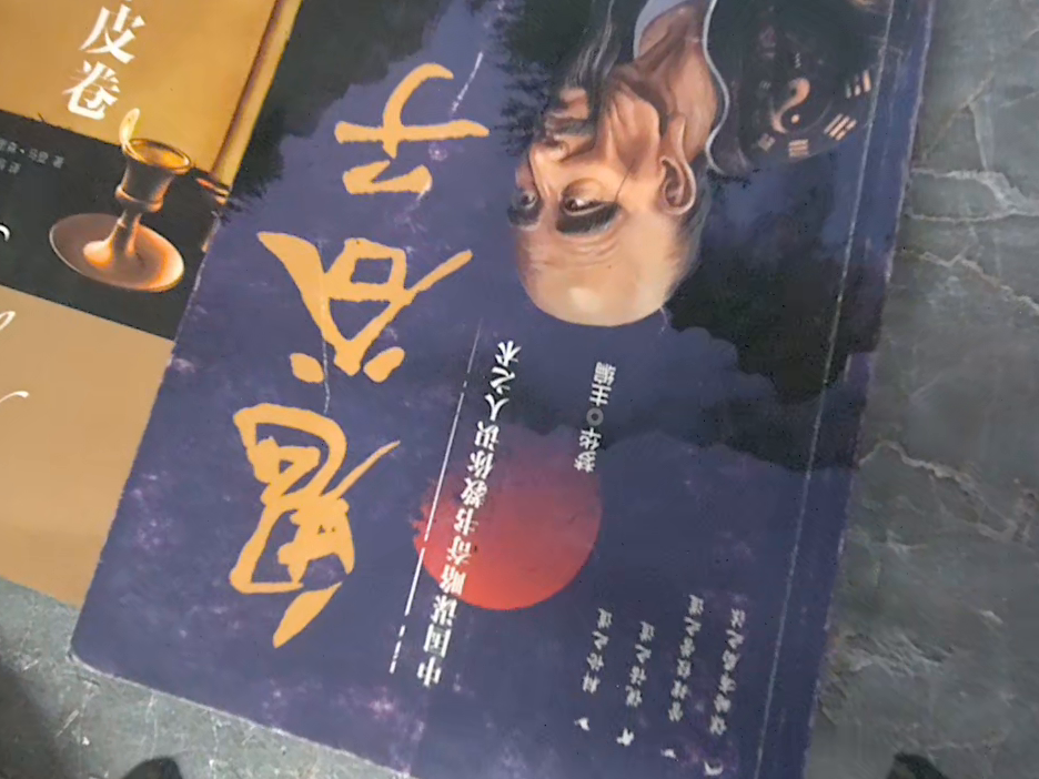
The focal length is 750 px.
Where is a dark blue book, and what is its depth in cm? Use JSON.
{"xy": [527, 395], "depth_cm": 16.0}
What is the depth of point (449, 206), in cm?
17.2
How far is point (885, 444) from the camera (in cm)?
15.4
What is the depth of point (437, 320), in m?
0.167
